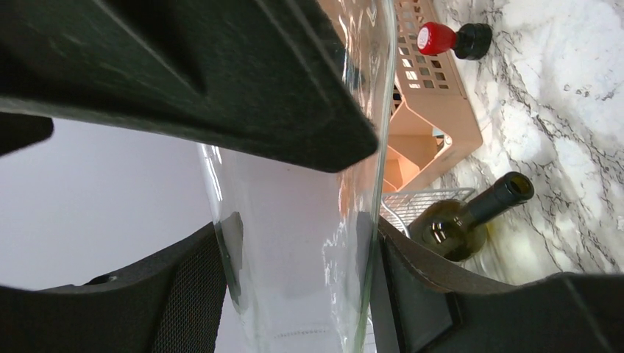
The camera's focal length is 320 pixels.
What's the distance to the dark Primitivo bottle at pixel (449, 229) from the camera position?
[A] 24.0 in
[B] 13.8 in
[B] 13.8 in
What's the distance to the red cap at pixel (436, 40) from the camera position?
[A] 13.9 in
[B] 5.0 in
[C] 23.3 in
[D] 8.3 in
[A] 13.9 in
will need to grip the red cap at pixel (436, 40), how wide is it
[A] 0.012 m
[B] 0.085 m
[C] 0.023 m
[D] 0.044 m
[D] 0.044 m
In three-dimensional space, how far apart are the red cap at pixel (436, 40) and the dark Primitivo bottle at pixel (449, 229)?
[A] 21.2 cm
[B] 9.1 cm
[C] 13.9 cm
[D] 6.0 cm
[A] 21.2 cm
